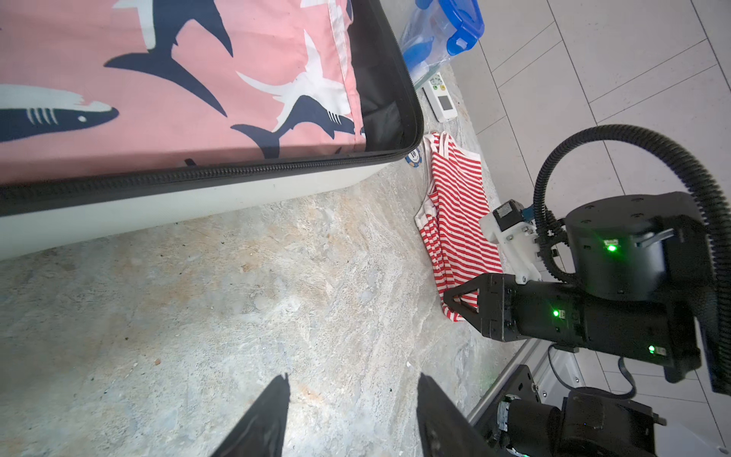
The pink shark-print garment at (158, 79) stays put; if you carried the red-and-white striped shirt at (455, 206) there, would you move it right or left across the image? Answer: left
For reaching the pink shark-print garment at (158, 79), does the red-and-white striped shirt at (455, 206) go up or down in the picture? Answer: up
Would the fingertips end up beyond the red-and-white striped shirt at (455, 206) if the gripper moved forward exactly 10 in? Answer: no
